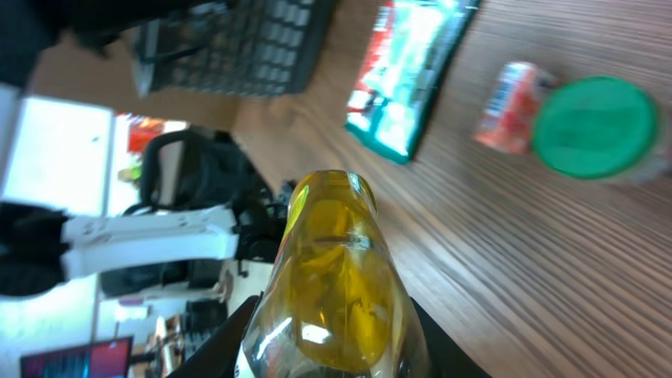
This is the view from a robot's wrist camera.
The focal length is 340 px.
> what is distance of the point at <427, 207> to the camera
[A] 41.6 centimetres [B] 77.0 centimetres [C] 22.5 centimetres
A
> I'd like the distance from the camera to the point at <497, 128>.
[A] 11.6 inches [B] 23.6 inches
A
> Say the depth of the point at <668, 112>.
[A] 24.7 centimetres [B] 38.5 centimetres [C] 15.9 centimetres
A
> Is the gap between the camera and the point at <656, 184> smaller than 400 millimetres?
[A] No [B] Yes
B
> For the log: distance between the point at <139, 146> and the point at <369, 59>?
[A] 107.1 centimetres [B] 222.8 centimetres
B
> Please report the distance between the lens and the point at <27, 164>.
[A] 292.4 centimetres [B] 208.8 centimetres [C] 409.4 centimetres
B
